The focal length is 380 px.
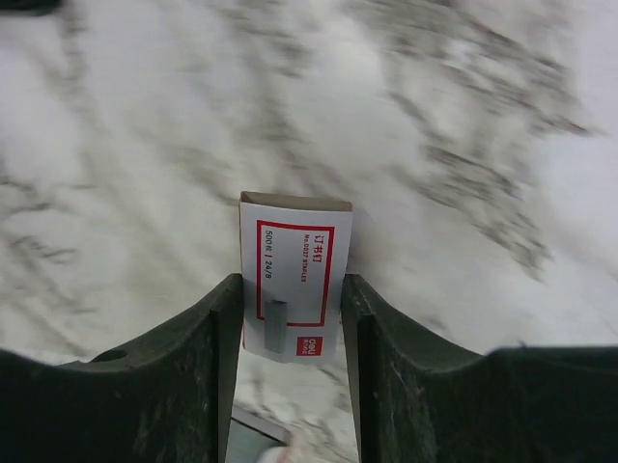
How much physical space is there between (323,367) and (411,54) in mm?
138

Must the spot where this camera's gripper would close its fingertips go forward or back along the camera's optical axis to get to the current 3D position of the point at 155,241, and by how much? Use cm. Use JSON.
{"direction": "forward", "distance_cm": 2.3}

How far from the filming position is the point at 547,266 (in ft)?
0.488

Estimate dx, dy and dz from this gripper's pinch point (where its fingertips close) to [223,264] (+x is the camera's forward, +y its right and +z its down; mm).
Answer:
(22, -32, -4)

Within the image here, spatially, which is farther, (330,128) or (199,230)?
(199,230)

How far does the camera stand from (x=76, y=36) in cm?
14.9

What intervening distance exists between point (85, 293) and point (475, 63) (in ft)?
0.657

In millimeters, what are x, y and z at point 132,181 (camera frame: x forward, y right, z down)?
(165, -78, -22)

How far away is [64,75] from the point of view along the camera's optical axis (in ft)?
0.507

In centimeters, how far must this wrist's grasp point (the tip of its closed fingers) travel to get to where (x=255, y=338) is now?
2.9

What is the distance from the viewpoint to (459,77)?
13.3 cm

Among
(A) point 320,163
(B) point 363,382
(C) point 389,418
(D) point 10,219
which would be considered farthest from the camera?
(D) point 10,219

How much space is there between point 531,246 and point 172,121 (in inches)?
5.95

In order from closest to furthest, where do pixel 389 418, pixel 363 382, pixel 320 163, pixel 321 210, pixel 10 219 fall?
pixel 389 418 < pixel 363 382 < pixel 321 210 < pixel 320 163 < pixel 10 219

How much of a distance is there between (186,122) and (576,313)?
17.6 cm

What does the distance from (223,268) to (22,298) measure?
11.5 cm

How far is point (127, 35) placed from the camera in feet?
0.477

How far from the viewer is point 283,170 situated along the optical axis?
0.153 meters

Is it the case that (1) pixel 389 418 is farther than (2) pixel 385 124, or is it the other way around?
(2) pixel 385 124

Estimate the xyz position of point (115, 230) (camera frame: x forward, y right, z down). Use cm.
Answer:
(17.4, -9.0, -0.1)

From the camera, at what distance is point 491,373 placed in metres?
0.036

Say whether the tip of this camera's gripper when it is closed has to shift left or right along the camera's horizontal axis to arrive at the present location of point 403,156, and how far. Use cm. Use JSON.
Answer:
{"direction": "right", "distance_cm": 4.2}

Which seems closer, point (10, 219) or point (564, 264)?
point (564, 264)

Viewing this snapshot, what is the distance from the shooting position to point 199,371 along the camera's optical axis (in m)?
0.079

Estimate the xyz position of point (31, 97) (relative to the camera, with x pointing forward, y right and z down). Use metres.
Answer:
(0.160, -0.119, -0.058)

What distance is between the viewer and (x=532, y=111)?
132 mm

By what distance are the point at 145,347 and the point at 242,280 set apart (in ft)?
0.222
